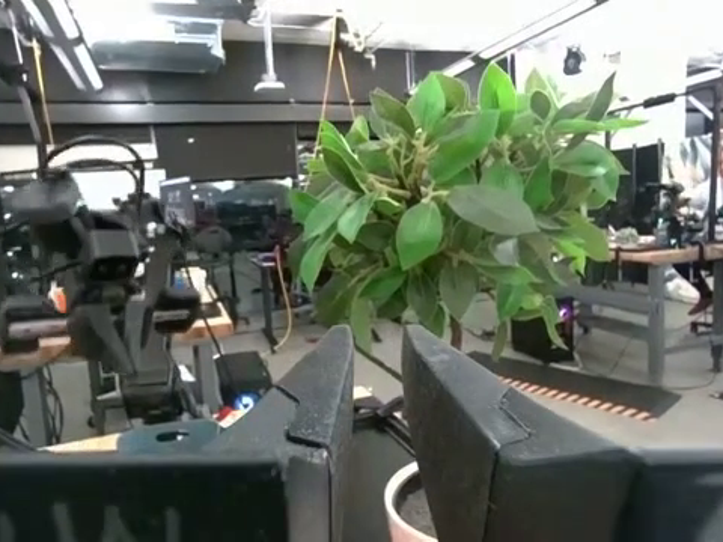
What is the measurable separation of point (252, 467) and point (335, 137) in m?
0.262

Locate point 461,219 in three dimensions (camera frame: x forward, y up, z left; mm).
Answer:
(258, 27, -51)

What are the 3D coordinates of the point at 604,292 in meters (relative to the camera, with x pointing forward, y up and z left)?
(3.358, -0.146, -1.618)

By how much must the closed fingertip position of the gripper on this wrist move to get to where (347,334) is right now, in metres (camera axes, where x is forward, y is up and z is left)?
(-0.009, 0.006, 0.009)

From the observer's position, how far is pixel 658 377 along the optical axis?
10.177 feet

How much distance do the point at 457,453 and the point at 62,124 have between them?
5.276m

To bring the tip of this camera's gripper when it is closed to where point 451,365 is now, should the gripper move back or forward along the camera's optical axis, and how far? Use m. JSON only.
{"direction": "back", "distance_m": 0.024}

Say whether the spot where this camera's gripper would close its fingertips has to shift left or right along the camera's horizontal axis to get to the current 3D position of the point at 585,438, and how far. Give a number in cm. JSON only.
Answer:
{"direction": "right", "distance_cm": 2.2}

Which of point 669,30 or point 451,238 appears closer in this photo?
point 451,238

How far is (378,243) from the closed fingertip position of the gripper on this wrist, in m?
0.187

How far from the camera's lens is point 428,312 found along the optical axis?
0.275 meters

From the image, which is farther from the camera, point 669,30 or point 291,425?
point 669,30

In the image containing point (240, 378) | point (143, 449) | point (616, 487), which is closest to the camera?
point (616, 487)

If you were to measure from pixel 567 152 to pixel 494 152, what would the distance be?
0.182 ft

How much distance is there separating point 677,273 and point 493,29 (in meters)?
2.741

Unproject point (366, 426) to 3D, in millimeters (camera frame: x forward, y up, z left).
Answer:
(842, -264, -8)

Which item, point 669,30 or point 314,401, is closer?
point 314,401

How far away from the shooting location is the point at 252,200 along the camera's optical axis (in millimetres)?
5003

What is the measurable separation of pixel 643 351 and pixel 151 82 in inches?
188.55

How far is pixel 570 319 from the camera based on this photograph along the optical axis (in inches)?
140.26

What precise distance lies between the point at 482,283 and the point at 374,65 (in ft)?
17.582

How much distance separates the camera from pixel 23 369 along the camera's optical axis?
158.2 centimetres

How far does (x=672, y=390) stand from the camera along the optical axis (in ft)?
9.608

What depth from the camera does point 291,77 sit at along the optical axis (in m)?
5.173

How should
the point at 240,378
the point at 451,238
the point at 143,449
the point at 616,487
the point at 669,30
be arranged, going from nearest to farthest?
the point at 616,487
the point at 451,238
the point at 143,449
the point at 240,378
the point at 669,30

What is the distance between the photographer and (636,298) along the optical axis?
3.181 meters

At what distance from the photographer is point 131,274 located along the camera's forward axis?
0.478m
